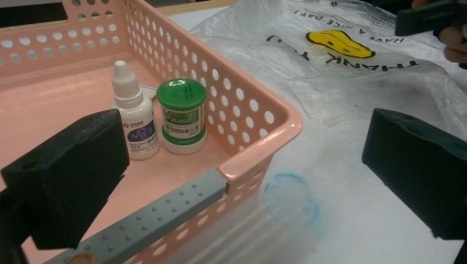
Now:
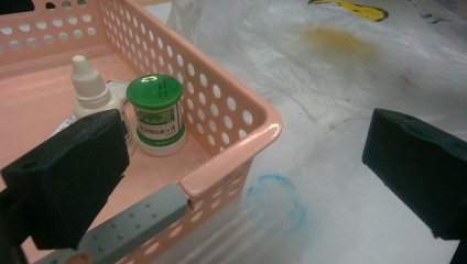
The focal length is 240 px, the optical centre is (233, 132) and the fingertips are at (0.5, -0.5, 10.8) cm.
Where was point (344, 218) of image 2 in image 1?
[355, 214]
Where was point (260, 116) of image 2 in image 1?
[282, 115]
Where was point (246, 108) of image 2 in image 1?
[268, 109]
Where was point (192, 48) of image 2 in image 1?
[216, 55]
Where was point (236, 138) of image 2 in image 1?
[256, 136]
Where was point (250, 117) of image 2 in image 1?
[272, 117]
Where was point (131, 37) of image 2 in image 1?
[155, 45]
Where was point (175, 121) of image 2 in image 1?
[199, 121]
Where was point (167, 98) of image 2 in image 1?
[194, 100]
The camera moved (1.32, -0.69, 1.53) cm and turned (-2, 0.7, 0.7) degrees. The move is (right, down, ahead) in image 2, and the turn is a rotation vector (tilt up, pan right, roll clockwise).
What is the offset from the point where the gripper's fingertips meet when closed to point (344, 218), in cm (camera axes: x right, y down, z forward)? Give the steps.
Match in image 1: (355, 214)
Lens distortion: small
Without the rotation = (355, 214) rotated by (2, -0.7, -0.7) degrees = (351, 203)
Shift in y = 203 - 218 = -15 px
Pixels from centre = 203 - 132 = 71 px
Depth = (focal length · move down - pixels from centre · move ahead) / shift = (240 · (-0.69) - 71 · 1.53) / (-15) = (-165.6 - 108.63) / (-15) = -274.23 / (-15) = 18.3 cm
Right of the camera = (x - centre x) · depth / focal length = (344 - 233) · 18.3 / 240 = 8.5 cm
Down from the camera = (y - centre y) · depth / focal length = (218 - 132) · 18.3 / 240 = 6.6 cm
Offset = (right, down, depth) - fingertips = (8.5, 6.6, 18.3) - (0.5, -0.5, 10.8) = (8.0, 7.1, 7.5) cm
Is that point where the fingertips would close? no
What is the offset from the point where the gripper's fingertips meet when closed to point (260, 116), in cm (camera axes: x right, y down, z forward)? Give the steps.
Match in image 1: (282, 115)
Lens distortion: small
Without the rotation = (282, 115) rotated by (2, -0.7, -0.7) degrees = (279, 106)
Shift in x = 279 - 260 = 19 px
Pixels from centre = 279 - 233 = 46 px
Depth = (focal length · move right - pixels from centre · move ahead) / shift = (240 · 1.32 - 46 · 1.53) / 19 = (316.8 - 70.38) / 19 = 246.42 / 19 = 13.0 cm
Right of the camera = (x - centre x) · depth / focal length = (260 - 233) · 13.0 / 240 = 1.5 cm
Down from the camera = (y - centre y) · depth / focal length = (116 - 132) · 13.0 / 240 = -0.9 cm
Offset = (right, down, depth) - fingertips = (1.5, -0.9, 13.0) - (0.5, -0.5, 10.8) = (1.0, -0.4, 2.2) cm
Is that point where the fingertips would close? no
